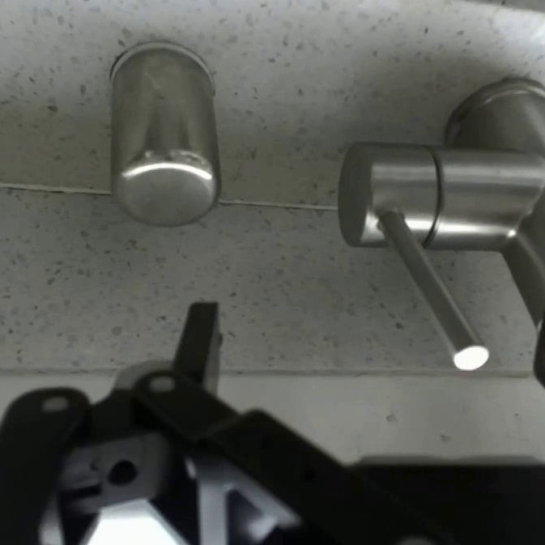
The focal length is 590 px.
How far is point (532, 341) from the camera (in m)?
0.300
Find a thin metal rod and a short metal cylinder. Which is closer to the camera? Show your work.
Thin metal rod: pixel (429, 286), depth ≈ 19.6 cm
Short metal cylinder: pixel (166, 141), depth ≈ 21.9 cm
Comparison: 19.6 < 21.9
Closer: thin metal rod
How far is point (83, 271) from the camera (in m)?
0.276
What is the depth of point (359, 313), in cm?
29.3
